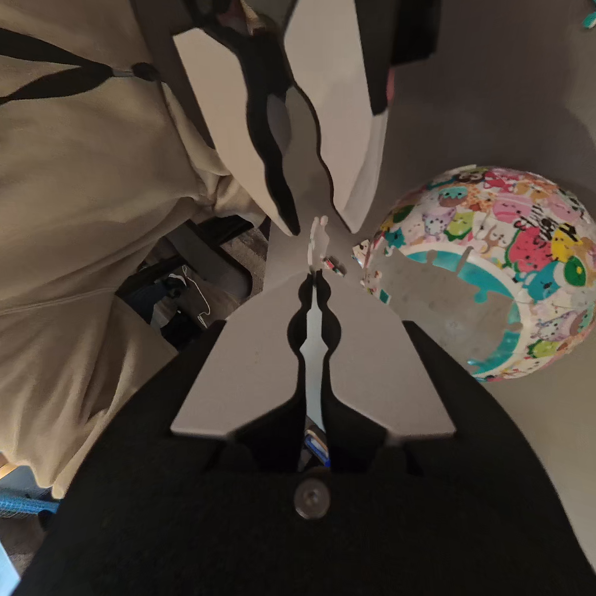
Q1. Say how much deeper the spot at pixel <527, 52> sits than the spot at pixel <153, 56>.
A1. The difference in camera distance, the spot at pixel <527, 52> minus the spot at pixel <153, 56>, is 1.5in.

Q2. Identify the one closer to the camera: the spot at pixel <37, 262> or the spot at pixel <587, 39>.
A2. Of the spot at pixel <37, 262> and the spot at pixel <587, 39>, nearest the camera position is the spot at pixel <587, 39>.

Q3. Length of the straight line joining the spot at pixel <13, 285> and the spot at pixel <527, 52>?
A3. The real-world distance between the spot at pixel <13, 285> and the spot at pixel <527, 52> is approximately 18.0in.

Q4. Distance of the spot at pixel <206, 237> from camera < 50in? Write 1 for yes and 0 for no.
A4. 1

